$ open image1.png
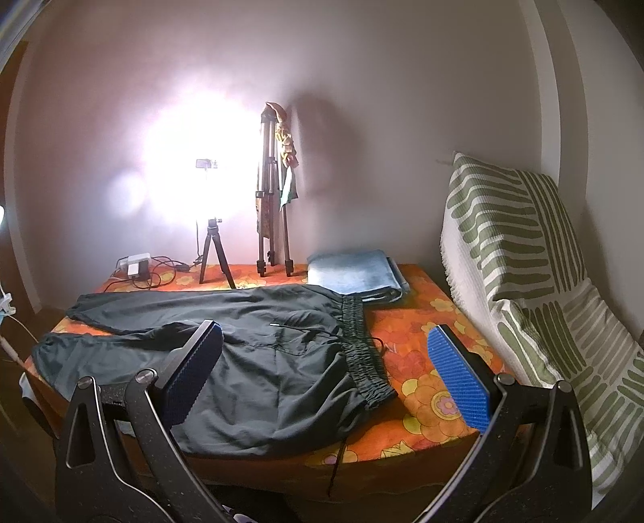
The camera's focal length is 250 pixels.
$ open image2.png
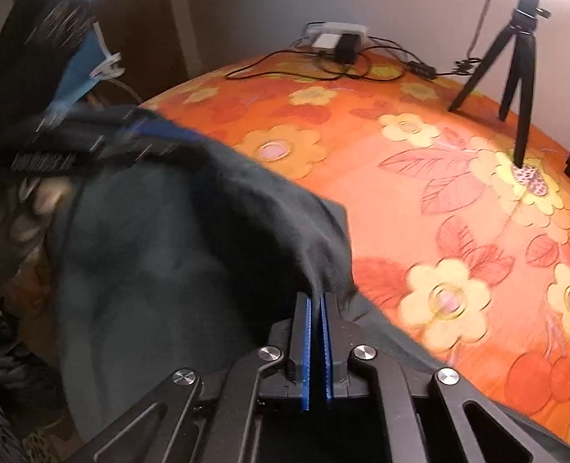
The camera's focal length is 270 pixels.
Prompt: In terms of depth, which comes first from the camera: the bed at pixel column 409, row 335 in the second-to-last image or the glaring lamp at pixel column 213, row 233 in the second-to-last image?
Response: The bed

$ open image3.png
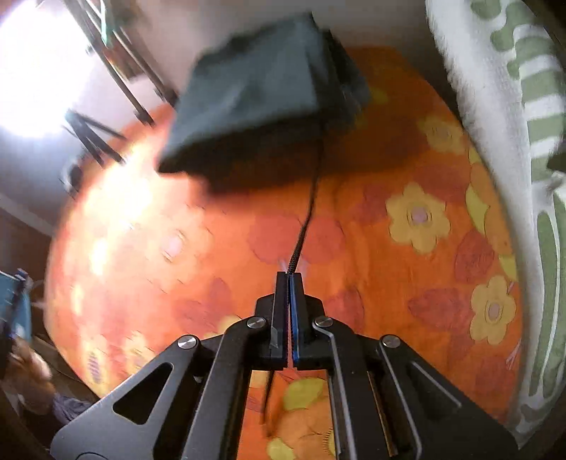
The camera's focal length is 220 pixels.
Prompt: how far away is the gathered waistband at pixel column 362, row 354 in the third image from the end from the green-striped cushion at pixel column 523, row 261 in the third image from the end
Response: 21.1 inches

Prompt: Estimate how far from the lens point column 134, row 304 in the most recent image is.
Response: 8.7 inches

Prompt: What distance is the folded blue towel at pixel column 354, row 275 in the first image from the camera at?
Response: 26.5 inches

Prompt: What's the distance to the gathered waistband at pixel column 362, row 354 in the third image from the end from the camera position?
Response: 14.9 inches

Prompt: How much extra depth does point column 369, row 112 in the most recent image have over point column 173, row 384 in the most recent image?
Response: 7.4 inches

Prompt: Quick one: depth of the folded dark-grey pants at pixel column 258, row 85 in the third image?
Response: 7.8 inches

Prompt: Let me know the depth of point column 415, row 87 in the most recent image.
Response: 9.1 inches

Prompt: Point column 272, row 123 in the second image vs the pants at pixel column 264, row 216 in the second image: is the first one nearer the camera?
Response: No

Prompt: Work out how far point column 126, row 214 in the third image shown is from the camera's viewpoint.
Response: 11.4 inches

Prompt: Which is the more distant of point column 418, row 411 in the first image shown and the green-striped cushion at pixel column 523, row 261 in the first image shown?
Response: The green-striped cushion at pixel column 523, row 261 in the first image shown

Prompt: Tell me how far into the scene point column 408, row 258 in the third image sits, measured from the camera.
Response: 6.5 inches

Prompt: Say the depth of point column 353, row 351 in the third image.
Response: 2.4 inches

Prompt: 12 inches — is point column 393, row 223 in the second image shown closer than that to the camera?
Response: Yes

